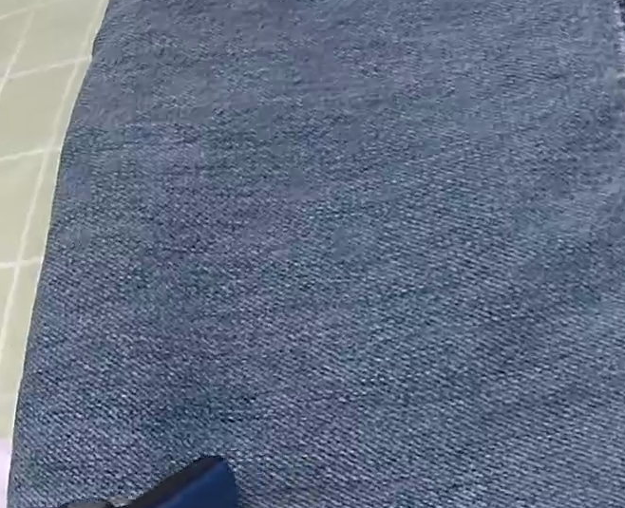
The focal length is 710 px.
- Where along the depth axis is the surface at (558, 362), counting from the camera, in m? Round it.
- I'd estimate 0.15 m.
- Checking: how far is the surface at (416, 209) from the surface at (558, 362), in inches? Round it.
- Around 2 in.
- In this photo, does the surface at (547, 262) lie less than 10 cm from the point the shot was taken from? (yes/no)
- no
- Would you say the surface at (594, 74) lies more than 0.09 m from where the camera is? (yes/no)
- yes
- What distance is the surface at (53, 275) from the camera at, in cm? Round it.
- I'd say 18 cm.
